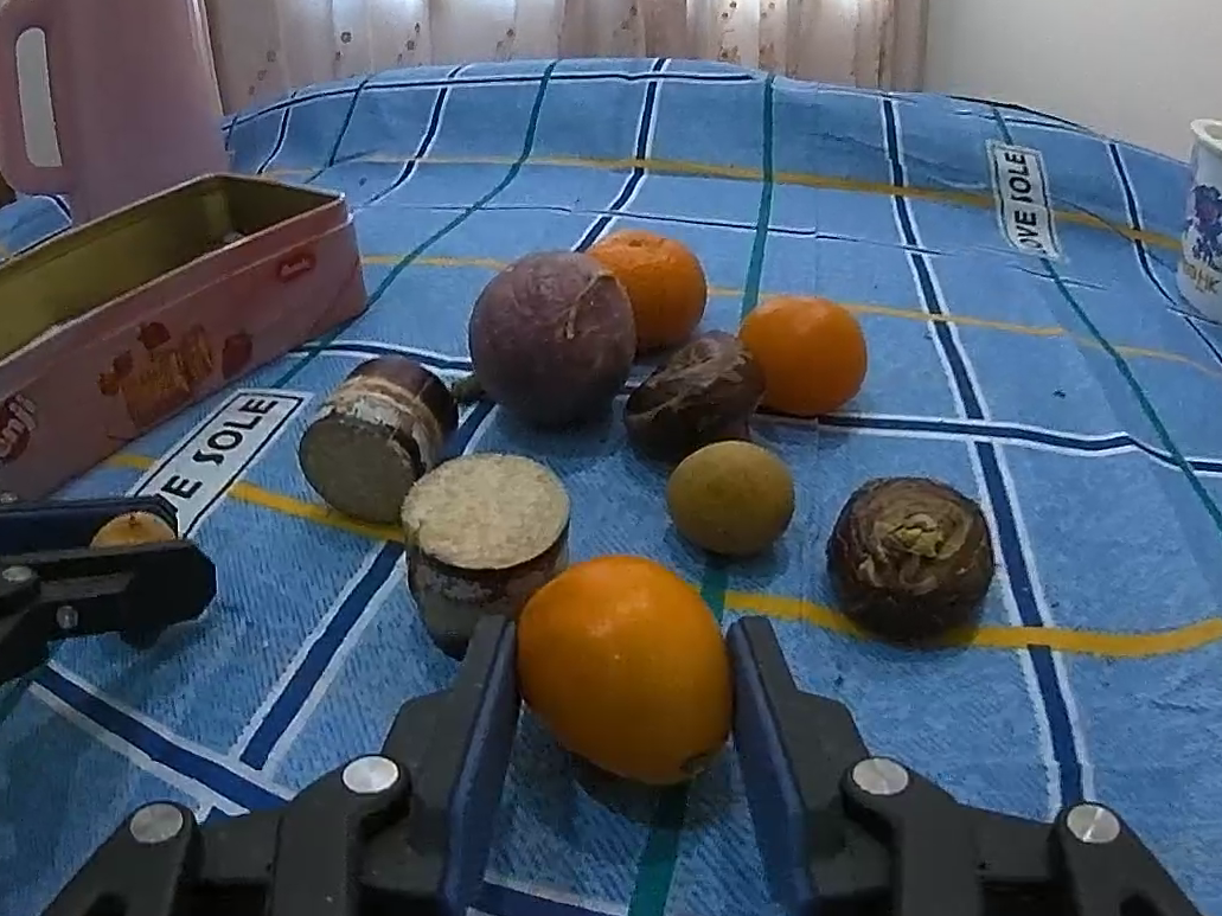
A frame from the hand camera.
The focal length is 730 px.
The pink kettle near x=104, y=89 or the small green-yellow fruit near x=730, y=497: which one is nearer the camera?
The small green-yellow fruit
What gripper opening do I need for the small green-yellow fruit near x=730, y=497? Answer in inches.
1.2 in
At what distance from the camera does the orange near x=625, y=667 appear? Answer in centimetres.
10.3 cm
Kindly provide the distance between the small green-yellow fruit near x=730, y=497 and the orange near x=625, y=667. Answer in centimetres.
6.4 cm
